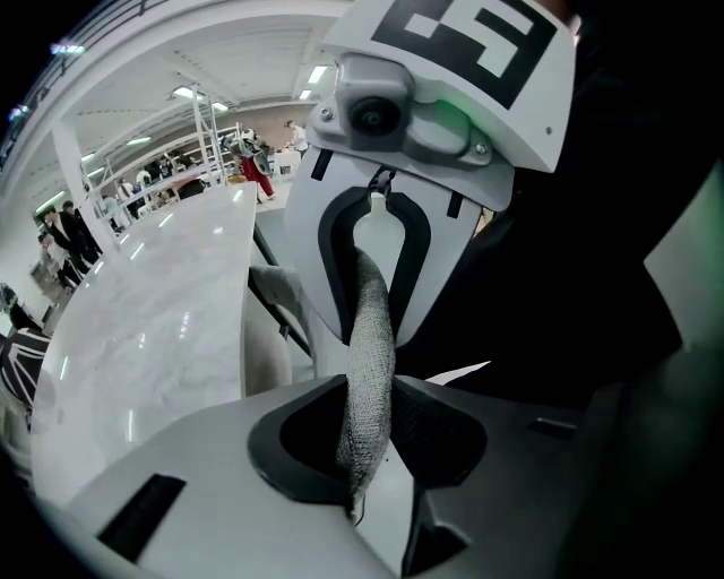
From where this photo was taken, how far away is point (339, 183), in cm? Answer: 10
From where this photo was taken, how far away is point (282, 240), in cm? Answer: 174
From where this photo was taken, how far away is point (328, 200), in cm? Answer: 10
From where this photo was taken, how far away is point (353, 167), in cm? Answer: 10
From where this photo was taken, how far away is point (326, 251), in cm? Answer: 11
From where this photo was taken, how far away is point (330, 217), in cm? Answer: 10
